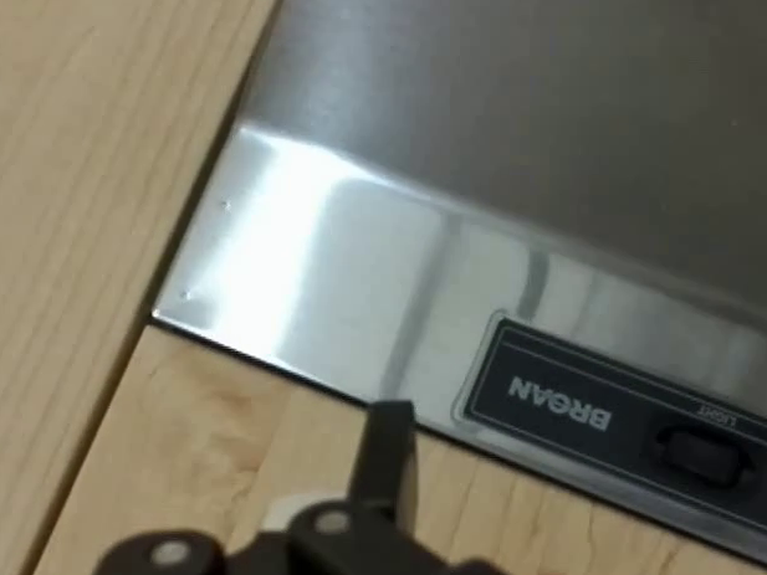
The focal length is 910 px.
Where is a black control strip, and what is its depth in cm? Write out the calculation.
Location: (696, 451)
Edge pixels: (715, 513), (753, 414)
Apparent size = sqrt((753 - 715)^2 + (513 - 414)^2) = 106 px
Real size: about 2.9 cm
Depth = focal length * real size / apparent size = 910 * 2.9 / 106 = 24.9 cm
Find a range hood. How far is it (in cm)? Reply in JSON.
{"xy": [741, 165], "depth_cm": 23.8}
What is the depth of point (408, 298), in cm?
26.2
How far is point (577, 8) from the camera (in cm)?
24.2
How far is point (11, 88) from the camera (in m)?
0.284
